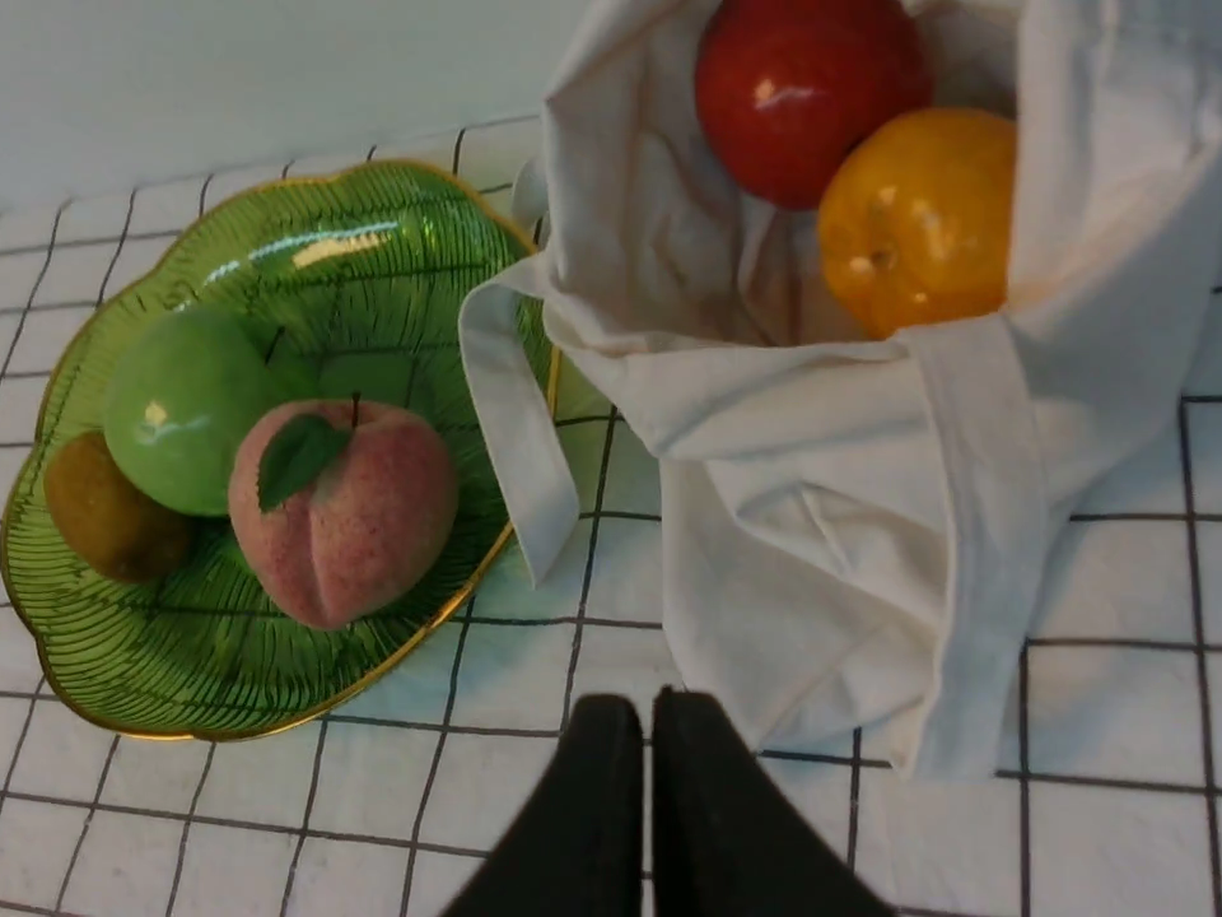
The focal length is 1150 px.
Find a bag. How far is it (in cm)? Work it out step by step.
Location: (849, 508)
Edge pixels: (547, 204), (1151, 443)
Size in pixels = sqrt((1151 - 547)**2 + (443 - 204)**2) = 650 px
True size ~ 20.4 cm
Distance from the camera = focal length * true size / size in pixels = 1150 * 20.4 / 650 = 36.1 cm
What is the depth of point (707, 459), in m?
0.372
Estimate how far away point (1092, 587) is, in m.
0.372
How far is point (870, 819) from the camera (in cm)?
36.3
